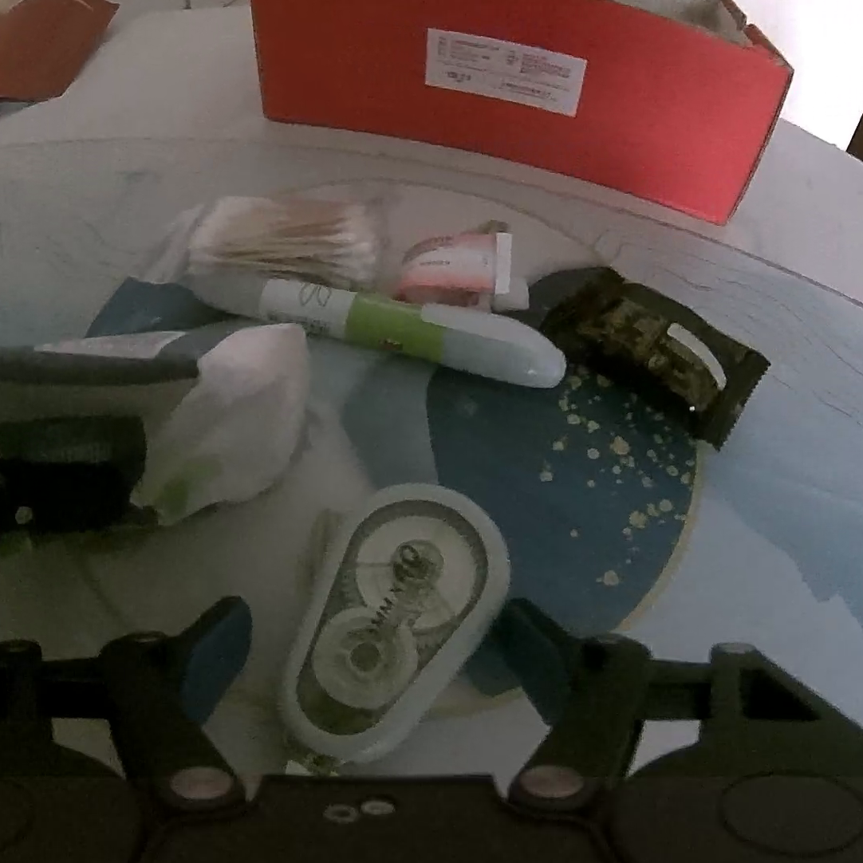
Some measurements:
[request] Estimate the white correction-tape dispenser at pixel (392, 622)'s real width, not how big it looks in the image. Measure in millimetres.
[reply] I'd say 41 millimetres.
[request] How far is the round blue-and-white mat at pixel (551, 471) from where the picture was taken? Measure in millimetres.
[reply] Depth: 190 millimetres.
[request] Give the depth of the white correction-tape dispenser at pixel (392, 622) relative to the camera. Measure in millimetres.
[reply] 138 millimetres or so.
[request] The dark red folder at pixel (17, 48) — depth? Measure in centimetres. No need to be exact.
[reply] 37 centimetres from the camera.
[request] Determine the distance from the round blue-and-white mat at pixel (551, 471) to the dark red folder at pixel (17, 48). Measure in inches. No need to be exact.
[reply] Close to 23 inches.
